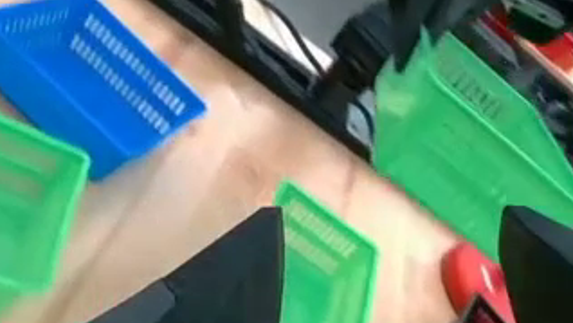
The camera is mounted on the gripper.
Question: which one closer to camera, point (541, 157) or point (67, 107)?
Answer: Point (541, 157).

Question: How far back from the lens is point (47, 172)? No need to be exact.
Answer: Around 40 cm.

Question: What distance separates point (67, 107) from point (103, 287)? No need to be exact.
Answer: Around 13 cm.

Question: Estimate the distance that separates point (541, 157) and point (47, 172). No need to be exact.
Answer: Around 32 cm.

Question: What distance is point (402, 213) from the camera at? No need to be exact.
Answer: Around 70 cm.

